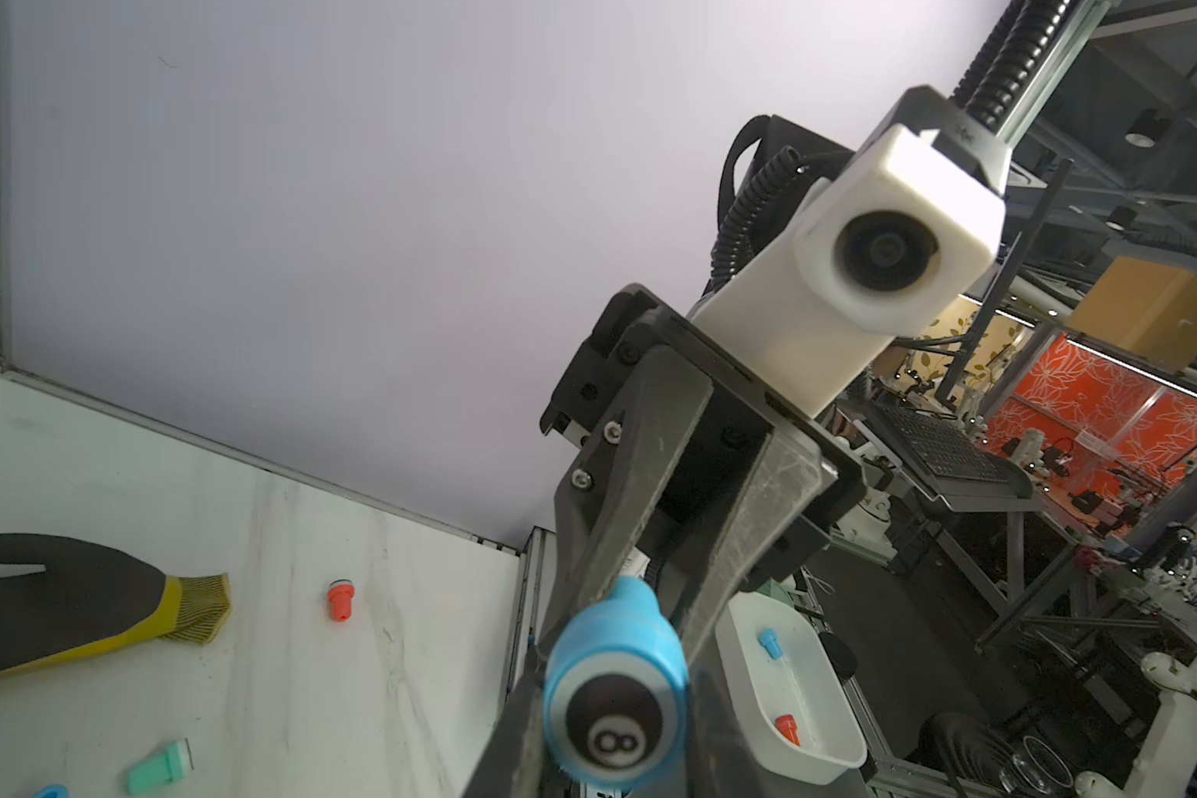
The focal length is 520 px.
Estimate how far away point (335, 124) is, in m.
0.58
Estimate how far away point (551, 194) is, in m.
0.62
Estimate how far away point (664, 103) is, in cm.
58.6
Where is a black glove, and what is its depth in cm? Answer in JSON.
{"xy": [52, 593], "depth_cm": 43.9}
